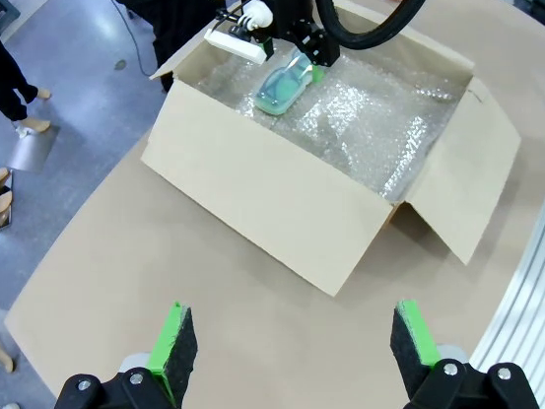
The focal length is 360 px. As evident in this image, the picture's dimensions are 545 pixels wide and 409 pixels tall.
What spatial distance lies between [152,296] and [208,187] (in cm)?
16.9

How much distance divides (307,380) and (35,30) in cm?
305.7

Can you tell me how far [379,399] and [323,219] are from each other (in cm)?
24.1

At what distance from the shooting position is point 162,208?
0.507 meters

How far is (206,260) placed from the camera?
18.65 inches

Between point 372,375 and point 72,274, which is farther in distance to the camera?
point 72,274

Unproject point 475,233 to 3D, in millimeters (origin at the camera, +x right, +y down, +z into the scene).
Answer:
(259, 35, 404)

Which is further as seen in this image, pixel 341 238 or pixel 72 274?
pixel 72 274

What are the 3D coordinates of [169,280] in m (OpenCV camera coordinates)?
(-0.142, 0.103, 0.468)

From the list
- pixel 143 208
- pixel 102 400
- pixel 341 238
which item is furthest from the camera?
pixel 143 208

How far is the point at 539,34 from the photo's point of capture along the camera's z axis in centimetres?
60.2

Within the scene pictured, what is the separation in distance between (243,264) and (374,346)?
20.1 cm

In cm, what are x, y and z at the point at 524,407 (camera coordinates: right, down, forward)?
(6.7, 5.3, 6.6)

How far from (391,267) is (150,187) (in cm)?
36.7

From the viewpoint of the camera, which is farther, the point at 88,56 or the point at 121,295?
the point at 88,56

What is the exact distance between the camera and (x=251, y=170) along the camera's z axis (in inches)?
17.01

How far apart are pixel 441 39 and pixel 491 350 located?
59.4cm

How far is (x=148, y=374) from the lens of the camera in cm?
9.3

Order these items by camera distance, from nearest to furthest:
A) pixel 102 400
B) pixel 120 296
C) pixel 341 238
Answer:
pixel 102 400, pixel 341 238, pixel 120 296

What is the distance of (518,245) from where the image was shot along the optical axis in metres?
0.443

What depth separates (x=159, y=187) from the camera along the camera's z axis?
52.0cm

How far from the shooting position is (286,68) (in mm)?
544

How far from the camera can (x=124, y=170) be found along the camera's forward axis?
537 millimetres
